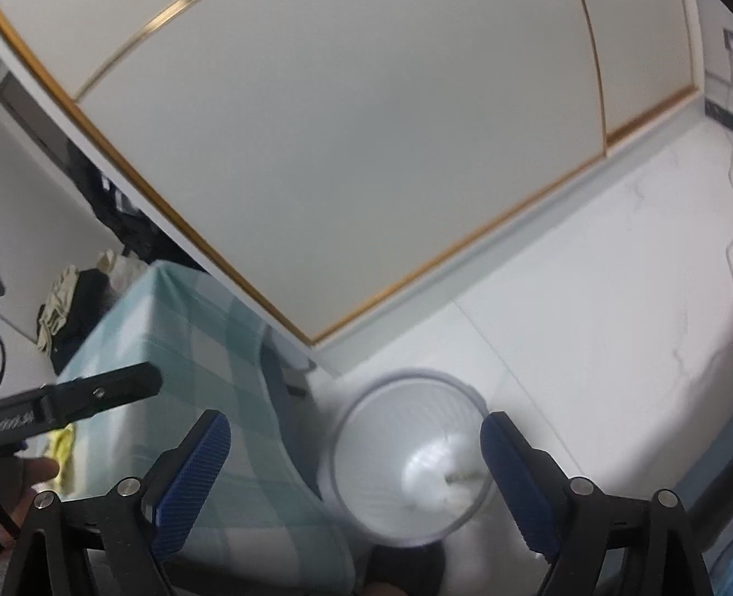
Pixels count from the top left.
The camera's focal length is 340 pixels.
**Question:** Tell me the distance between the point at (425, 487) and the point at (564, 316). Answer in centimeters. Write numbers in words.
**Answer:** forty centimetres

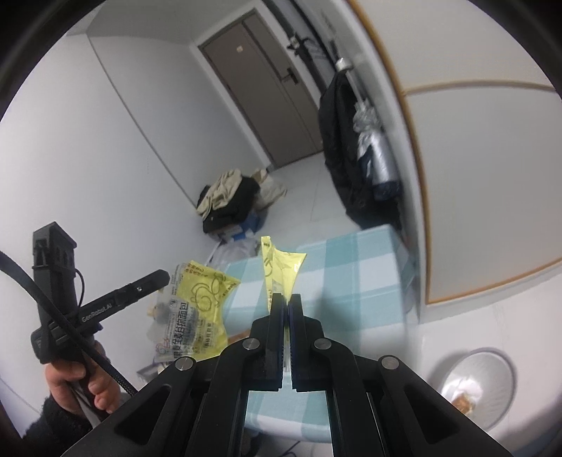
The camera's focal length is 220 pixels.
**Question:** Tell me the distance between the point at (369, 219) and the point at (200, 247). Answer in centimeters. Write numbers in words.
**Answer:** one hundred twenty-five centimetres

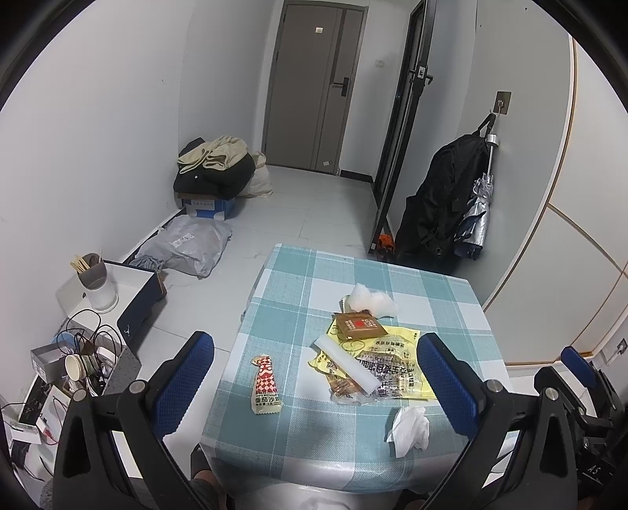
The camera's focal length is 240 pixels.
**Question:** Tell me the distance between the point at (357, 401) and the point at (220, 248). Answer in centimeters. Write numbers in words.
**Answer:** ninety-seven centimetres

